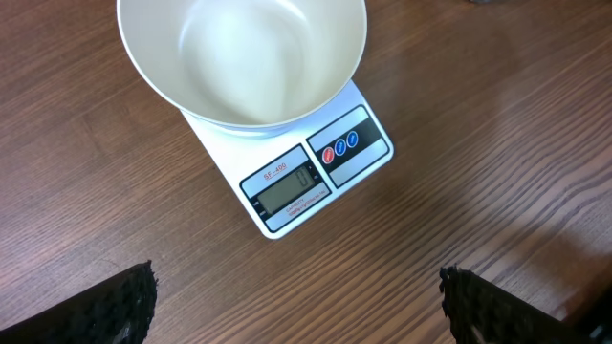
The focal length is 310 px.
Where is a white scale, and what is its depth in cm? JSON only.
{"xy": [290, 171], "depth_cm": 28.2}
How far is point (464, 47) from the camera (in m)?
0.35
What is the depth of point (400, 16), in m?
0.35
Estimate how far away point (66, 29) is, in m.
0.29
